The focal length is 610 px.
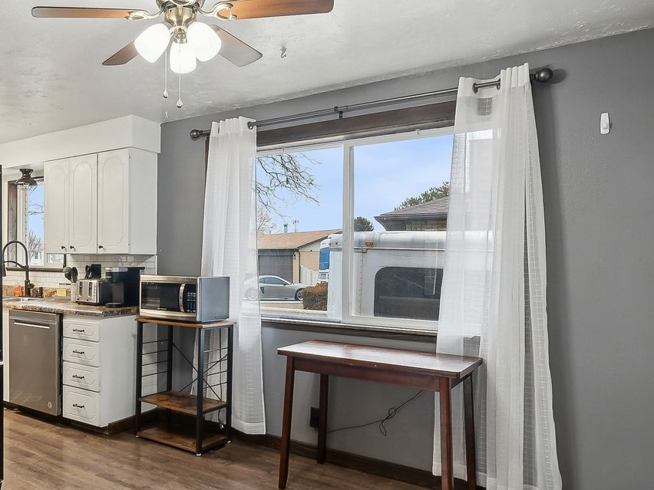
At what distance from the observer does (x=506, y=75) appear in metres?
3.61

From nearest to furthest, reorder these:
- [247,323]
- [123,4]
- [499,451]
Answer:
[123,4] < [499,451] < [247,323]

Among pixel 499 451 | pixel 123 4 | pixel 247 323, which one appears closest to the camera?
pixel 123 4

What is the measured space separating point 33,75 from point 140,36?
1517 mm

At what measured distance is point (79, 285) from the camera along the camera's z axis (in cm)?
448

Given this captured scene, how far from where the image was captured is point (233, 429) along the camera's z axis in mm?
4280

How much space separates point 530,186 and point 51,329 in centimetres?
324

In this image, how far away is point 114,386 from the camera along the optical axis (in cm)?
417

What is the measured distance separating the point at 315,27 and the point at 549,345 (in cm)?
201

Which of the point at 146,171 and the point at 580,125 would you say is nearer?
the point at 580,125

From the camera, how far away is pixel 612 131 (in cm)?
351

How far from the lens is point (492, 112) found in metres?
3.66

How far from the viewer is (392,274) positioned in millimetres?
4064

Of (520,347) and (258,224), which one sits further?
(258,224)

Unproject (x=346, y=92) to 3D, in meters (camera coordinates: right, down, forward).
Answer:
(0.06, -0.96, 4.11)

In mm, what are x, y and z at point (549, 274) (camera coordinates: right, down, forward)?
(1049, 169, 3600)

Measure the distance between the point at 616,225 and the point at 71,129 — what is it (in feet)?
12.3

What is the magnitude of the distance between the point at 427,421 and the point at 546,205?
1342 millimetres

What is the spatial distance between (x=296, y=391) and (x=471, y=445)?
1093 mm

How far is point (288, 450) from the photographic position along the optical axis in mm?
3527

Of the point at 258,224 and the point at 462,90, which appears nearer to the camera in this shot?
the point at 462,90

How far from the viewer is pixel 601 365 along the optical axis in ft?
11.5

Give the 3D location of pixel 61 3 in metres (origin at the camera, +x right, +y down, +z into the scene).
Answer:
(-1.13, -1.03, 2.42)
